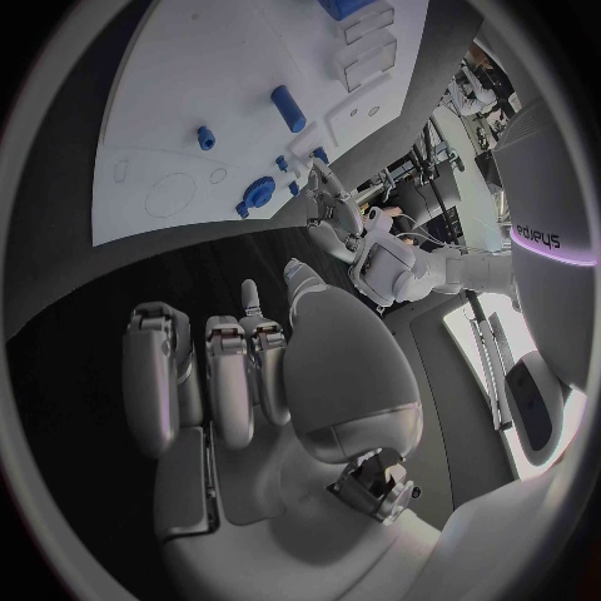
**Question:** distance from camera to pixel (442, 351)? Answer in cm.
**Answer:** 138.8

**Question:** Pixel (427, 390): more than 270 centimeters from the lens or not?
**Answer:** No.

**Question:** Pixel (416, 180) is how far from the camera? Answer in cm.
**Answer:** 121.8

